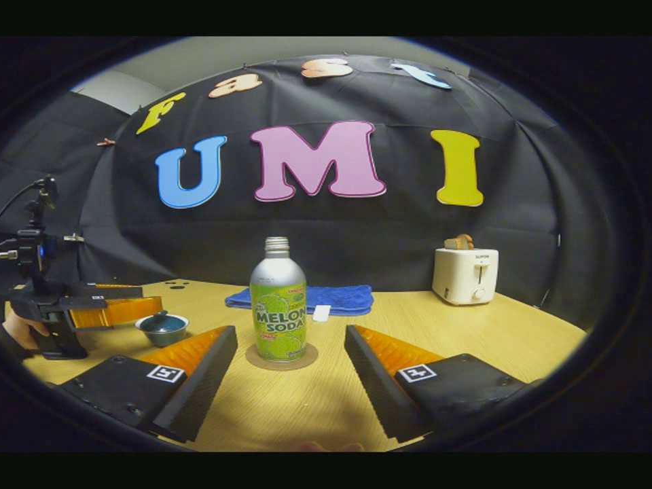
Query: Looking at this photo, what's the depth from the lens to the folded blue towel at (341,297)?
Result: 46 cm
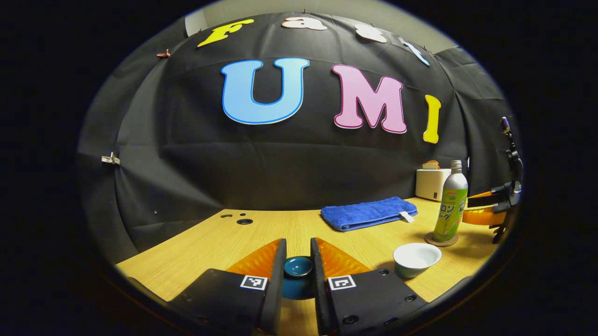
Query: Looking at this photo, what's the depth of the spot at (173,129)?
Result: 41 cm
